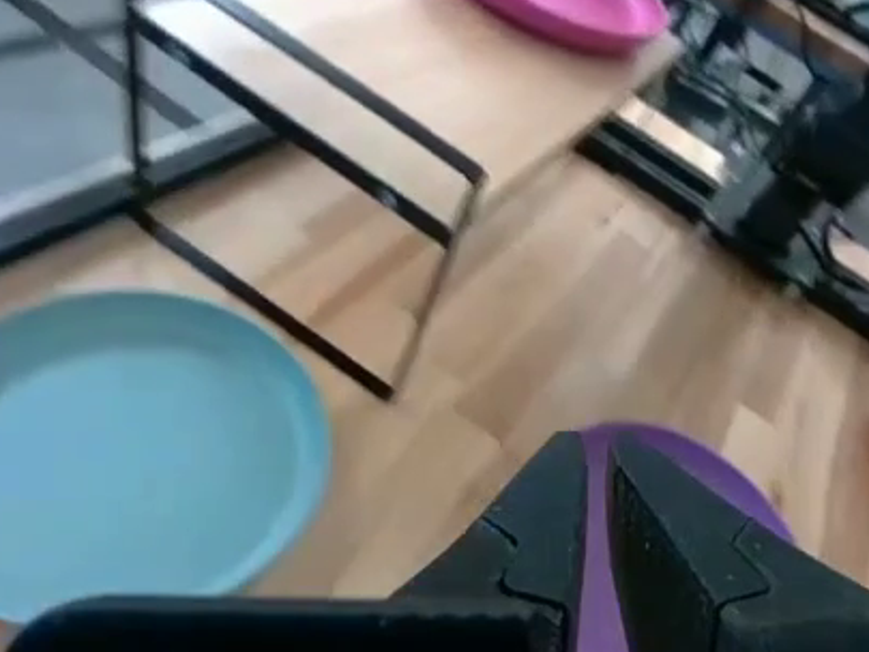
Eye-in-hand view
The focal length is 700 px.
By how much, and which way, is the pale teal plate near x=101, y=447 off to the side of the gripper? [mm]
Around 226 millimeters to the left.
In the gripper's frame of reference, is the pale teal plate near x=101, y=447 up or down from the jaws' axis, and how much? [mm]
You'd move 109 millimeters down.
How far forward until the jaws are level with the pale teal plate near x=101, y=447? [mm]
Approximately 205 millimeters.
